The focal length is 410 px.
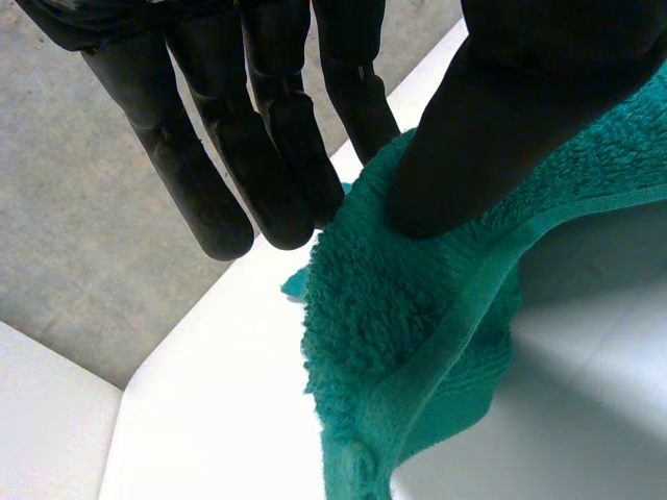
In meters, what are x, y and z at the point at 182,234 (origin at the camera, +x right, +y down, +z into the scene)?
(-0.230, -0.028, 0.619)

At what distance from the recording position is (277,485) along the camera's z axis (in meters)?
0.238

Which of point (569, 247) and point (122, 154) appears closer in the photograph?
point (569, 247)

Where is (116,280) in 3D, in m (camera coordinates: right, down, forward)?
(-0.322, 0.040, 0.600)

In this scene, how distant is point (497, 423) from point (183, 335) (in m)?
0.495

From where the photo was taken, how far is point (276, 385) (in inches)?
12.31

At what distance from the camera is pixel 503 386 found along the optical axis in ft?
0.582

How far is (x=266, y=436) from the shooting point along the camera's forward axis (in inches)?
10.89

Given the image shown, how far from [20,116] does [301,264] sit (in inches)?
16.32

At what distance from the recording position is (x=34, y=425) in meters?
0.448

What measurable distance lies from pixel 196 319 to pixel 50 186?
0.263 m

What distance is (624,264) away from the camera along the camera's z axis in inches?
7.00

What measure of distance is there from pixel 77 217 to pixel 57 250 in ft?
0.178

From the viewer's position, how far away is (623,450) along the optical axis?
0.135 meters

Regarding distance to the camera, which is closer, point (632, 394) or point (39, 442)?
point (632, 394)

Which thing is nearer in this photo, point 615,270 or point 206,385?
point 615,270

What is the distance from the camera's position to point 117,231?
1.923 feet

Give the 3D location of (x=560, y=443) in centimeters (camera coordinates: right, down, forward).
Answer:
(8.3, 7.0, 14.9)

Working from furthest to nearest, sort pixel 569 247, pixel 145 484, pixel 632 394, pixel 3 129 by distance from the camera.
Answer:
pixel 3 129 → pixel 145 484 → pixel 569 247 → pixel 632 394

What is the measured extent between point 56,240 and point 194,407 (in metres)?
0.346

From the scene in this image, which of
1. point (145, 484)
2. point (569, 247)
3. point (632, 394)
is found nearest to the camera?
point (632, 394)

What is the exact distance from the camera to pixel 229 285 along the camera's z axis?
57.9cm

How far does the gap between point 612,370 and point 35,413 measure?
561 mm
